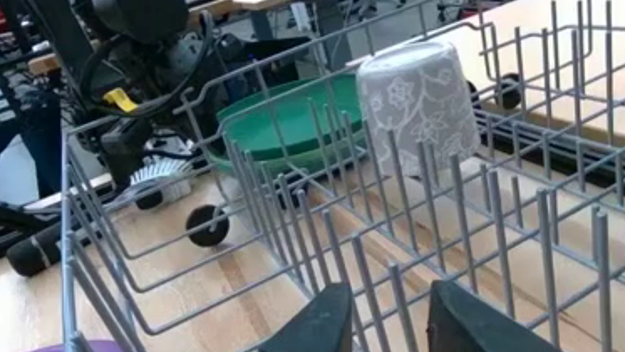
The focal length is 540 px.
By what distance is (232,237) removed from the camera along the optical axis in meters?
0.561

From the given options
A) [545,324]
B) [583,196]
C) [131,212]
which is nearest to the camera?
[545,324]

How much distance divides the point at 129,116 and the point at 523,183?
14.56 inches

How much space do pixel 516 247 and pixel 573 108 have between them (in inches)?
8.10

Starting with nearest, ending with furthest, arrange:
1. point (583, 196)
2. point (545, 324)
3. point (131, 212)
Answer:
point (545, 324) → point (583, 196) → point (131, 212)

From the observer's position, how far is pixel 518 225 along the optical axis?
1.415ft

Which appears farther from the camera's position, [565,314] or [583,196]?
[583,196]

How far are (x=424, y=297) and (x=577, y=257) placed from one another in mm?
114

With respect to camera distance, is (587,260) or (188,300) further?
(188,300)

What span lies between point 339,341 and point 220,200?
1.959 feet

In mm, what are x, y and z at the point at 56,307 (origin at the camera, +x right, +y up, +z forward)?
(-271, -140, 579)

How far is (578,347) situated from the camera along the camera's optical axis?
0.312m

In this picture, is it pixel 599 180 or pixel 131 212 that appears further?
pixel 131 212

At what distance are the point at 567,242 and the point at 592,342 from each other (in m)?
0.107

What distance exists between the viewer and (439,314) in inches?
3.78

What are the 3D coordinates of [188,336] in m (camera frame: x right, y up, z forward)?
(-0.099, -0.128, 0.431)

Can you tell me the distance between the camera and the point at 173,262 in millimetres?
547

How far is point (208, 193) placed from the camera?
69.0 cm

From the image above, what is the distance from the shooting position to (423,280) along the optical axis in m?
0.408

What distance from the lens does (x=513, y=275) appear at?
15.19 inches

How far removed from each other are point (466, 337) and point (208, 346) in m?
0.364

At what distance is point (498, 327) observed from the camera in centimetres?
8.0

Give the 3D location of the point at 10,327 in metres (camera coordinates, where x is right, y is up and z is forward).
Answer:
(-0.310, -0.157, 0.563)
